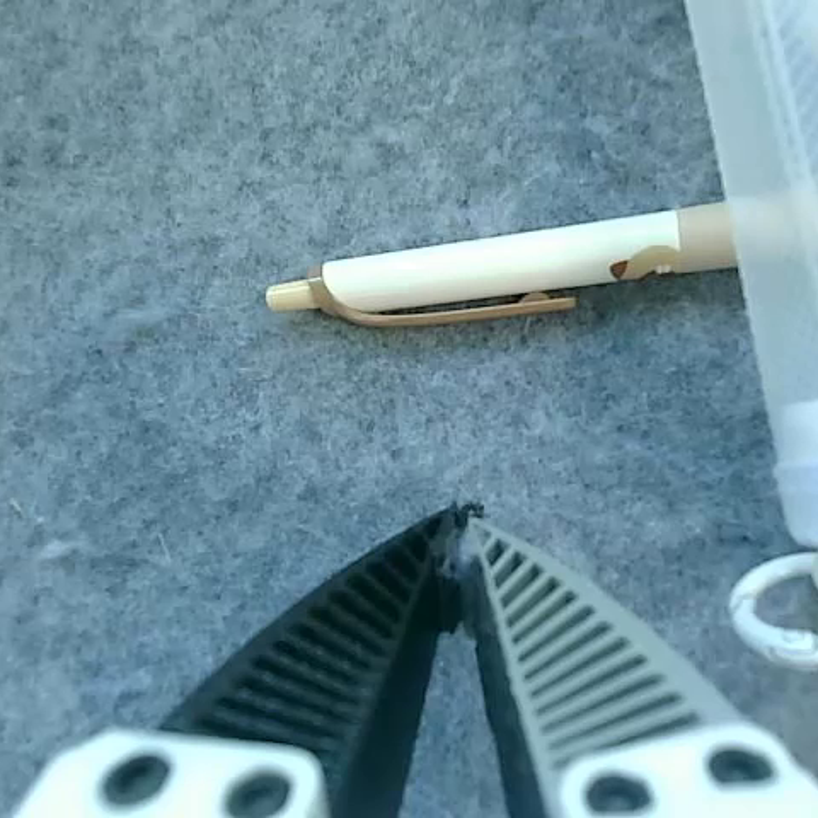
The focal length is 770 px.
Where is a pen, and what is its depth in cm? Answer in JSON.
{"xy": [484, 271], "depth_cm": 13.3}
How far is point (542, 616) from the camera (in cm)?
10.4
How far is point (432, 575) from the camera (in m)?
0.12
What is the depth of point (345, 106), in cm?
14.8
